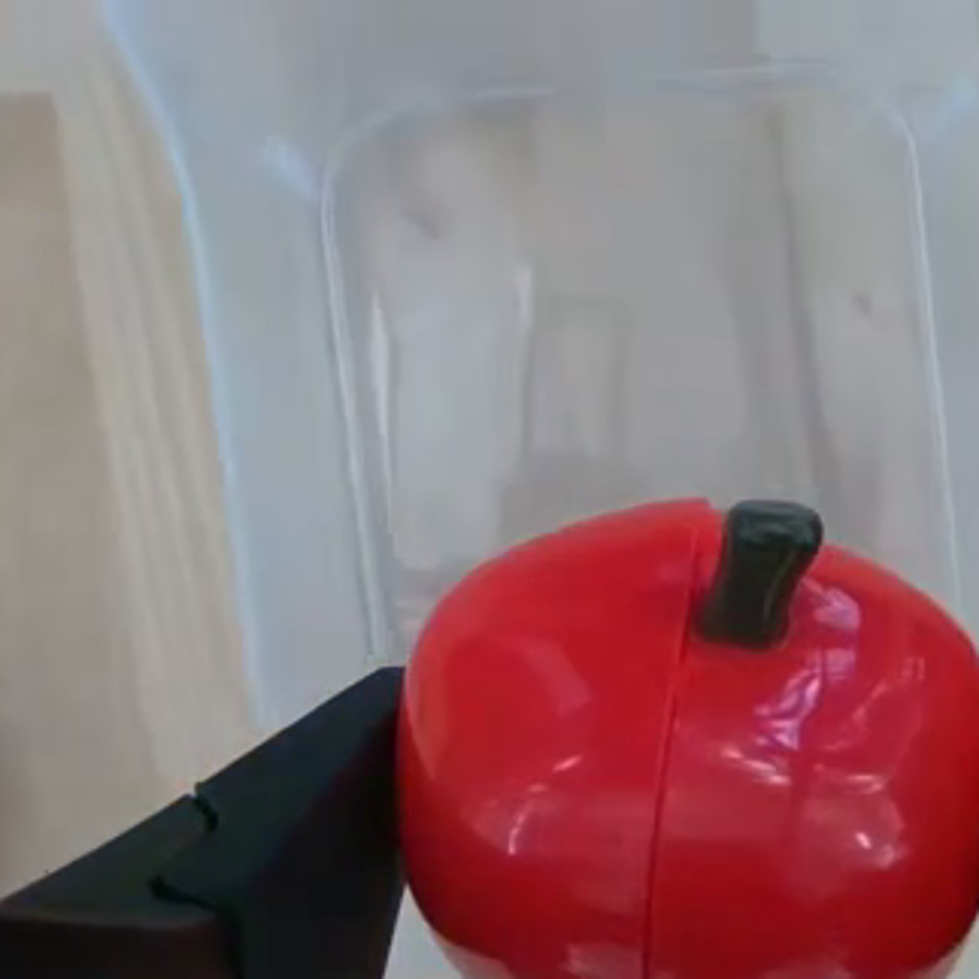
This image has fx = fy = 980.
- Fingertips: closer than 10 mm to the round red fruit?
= nope
